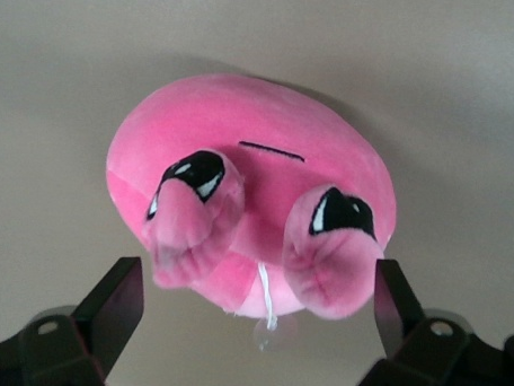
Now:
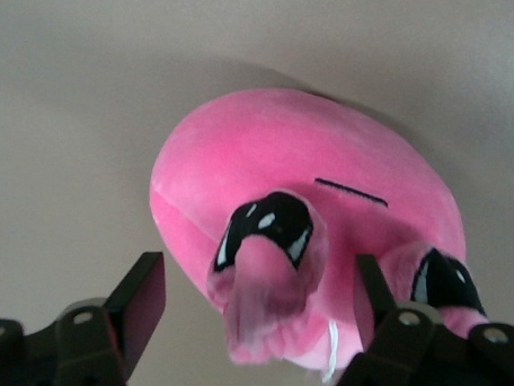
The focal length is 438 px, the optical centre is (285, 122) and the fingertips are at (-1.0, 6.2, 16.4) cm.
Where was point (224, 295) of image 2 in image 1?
[152, 234]
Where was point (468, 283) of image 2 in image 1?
[363, 213]
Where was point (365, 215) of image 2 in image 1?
[283, 168]
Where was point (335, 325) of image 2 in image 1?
[264, 267]
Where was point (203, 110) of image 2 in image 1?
[150, 96]
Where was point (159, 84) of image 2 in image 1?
[117, 81]
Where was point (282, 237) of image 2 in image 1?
[193, 179]
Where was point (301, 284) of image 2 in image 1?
[209, 215]
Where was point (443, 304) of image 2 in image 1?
[335, 227]
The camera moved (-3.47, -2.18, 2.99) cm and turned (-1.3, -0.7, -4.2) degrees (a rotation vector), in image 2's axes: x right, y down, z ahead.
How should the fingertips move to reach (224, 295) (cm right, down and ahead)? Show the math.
Same point in image 1: (152, 234)
Lens distortion: small
With the camera's turn undone = (152, 234) rotated by (1.3, 0.7, 4.2) degrees = (151, 213)
Parallax in y = 213 - 295 = -82 px
Pixels from centre = 213 - 122 = 91 px
Depth = (focal length × move down - pixels from centre × move ahead) / parallax = (438 × (-2.18) - 91 × 2.99) / (-82) = (-954.84 - 272.09) / (-82) = -1226.93 / (-82) = 15.0 cm
Right of the camera = (x - centre x) × depth / focal length = (224 - 285) × 15.0 / 438 = -2.1 cm
Down from the camera = (y - centre y) × depth / focal length = (295 - 122) × 15.0 / 438 = 5.9 cm
Offset = (right, down, depth) - fingertips = (-2.1, 5.9, 15.0) - (-1.0, 6.2, 16.4) = (-1.1, -0.3, -1.4) cm
Between the fingers? yes
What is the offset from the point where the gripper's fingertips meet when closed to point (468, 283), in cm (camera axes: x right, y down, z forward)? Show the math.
Same point in image 1: (363, 213)
Lens distortion: small
With the camera's turn undone = (363, 213) rotated by (1.3, 0.7, 4.2) degrees = (362, 209)
Parallax in x = 362 - 468 = -106 px
Pixels from centre = 362 - 285 = 77 px
Depth = (focal length × move right - pixels from centre × move ahead) / parallax = (438 × (-3.47) - 77 × 2.99) / (-106) = (-1519.86 - 230.23) / (-106) = -1750.09 / (-106) = 16.5 cm
Right of the camera = (x - centre x) × depth / focal length = (468 - 285) × 16.5 / 438 = 6.9 cm
Down from the camera = (y - centre y) × depth / focal length = (283 - 122) × 16.5 / 438 = 6.1 cm
Offset = (right, down, depth) - fingertips = (6.9, 6.1, 16.5) - (-1.0, 6.2, 16.4) = (7.9, -0.1, 0.1) cm
Between the fingers? no
